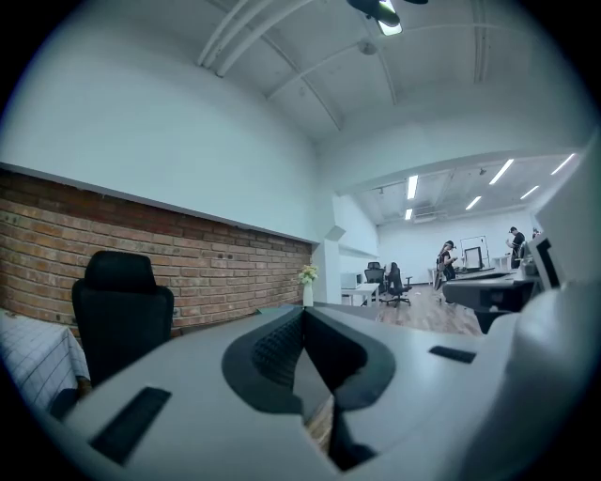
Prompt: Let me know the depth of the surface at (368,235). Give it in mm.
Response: 4370mm

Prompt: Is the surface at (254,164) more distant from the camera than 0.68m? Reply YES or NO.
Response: YES

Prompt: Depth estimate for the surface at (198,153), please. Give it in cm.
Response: 68cm

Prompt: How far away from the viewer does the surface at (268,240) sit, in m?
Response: 1.25m

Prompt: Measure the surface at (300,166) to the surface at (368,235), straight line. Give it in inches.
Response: 143in

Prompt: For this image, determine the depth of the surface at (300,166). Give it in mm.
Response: 1614mm

